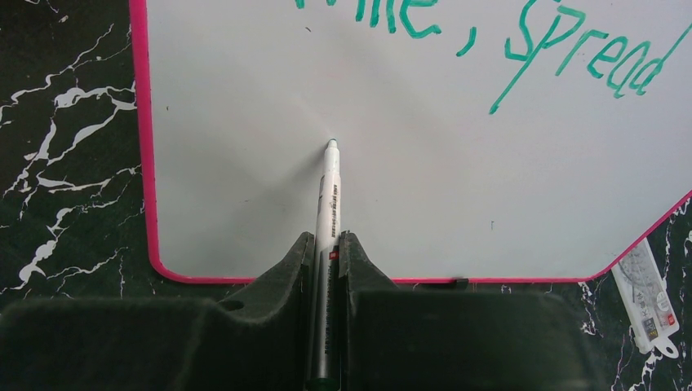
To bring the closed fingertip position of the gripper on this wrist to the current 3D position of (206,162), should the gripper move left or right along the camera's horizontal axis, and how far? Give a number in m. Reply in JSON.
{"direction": "left", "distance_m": 0.065}

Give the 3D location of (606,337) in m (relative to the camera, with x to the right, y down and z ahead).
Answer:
(0.297, 0.158, 0.400)

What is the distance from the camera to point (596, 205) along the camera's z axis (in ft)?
0.93

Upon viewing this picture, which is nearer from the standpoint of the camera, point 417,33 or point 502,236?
point 417,33

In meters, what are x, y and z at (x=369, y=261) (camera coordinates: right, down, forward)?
(0.007, 0.019, 0.109)

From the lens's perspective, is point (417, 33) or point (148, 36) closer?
point (148, 36)

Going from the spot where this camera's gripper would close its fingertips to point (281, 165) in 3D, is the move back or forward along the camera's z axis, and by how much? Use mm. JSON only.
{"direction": "forward", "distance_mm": 46}

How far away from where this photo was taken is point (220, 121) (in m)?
0.17

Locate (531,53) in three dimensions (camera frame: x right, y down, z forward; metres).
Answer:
(0.096, -0.076, 0.182)

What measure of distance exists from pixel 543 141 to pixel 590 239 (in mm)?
147

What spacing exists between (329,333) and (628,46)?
22.0cm

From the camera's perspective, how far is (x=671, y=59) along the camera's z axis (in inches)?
8.03

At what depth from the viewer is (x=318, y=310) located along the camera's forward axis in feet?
0.37

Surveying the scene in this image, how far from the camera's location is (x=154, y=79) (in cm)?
15.2

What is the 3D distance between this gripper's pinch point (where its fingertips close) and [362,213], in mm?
86

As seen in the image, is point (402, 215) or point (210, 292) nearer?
point (402, 215)

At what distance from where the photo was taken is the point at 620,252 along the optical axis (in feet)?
1.12

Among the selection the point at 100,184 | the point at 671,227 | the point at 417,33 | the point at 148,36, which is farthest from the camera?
the point at 671,227

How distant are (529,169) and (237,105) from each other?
7.55 inches

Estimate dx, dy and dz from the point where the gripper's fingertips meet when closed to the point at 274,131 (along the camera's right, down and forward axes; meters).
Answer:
(-0.029, -0.052, 0.032)

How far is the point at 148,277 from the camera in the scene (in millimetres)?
252

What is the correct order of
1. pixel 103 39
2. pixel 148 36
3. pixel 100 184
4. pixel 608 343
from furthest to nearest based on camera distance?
pixel 608 343
pixel 103 39
pixel 100 184
pixel 148 36

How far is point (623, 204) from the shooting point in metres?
0.29

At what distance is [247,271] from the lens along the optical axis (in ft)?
0.80

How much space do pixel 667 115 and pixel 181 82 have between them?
29.6 centimetres

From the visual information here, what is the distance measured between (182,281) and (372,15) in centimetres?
19.9

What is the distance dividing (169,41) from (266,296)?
0.397 feet
